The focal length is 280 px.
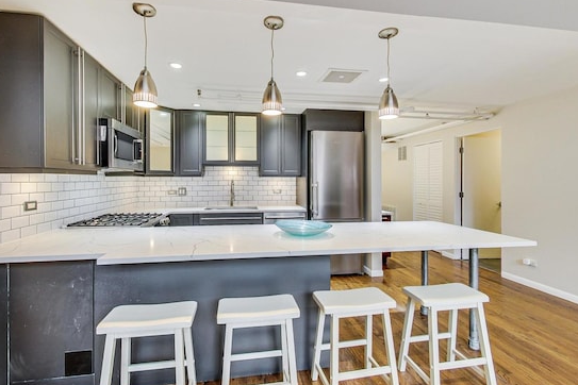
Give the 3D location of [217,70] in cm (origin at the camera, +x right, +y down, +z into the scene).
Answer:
(-64, -109, 247)

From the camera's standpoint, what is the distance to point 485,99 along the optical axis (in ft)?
11.6

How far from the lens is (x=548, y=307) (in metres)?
3.10

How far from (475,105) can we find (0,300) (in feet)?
16.6

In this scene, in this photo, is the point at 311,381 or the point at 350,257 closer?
the point at 311,381

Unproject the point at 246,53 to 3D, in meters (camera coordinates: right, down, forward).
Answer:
(-0.33, -1.08, 2.15)

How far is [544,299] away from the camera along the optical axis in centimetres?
330

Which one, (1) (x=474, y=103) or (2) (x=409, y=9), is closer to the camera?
(2) (x=409, y=9)

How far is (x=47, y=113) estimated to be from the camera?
1.68m

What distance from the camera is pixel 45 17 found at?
162 centimetres

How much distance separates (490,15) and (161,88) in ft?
9.40

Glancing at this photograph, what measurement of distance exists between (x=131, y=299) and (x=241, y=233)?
813 millimetres

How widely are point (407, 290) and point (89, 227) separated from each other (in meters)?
2.53

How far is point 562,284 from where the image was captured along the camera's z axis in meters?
3.31

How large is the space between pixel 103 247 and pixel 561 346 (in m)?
3.48

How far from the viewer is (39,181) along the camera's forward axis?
2.10m

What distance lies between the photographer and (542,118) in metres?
3.47

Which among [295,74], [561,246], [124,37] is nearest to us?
[124,37]

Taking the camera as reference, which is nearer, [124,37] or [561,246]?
[124,37]

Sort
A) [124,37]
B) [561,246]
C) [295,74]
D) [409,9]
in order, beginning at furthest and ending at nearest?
1. [561,246]
2. [295,74]
3. [124,37]
4. [409,9]

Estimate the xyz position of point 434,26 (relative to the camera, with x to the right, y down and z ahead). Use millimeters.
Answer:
(823, -948, 1612)

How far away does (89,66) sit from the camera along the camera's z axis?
6.96ft

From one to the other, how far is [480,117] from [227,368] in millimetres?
4401
